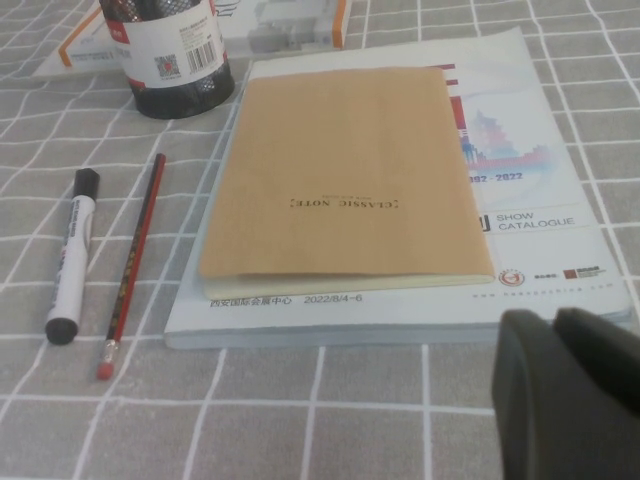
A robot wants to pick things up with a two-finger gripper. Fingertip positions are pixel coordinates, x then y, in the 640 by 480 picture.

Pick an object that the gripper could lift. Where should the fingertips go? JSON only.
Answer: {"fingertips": [[51, 254], [110, 241]]}

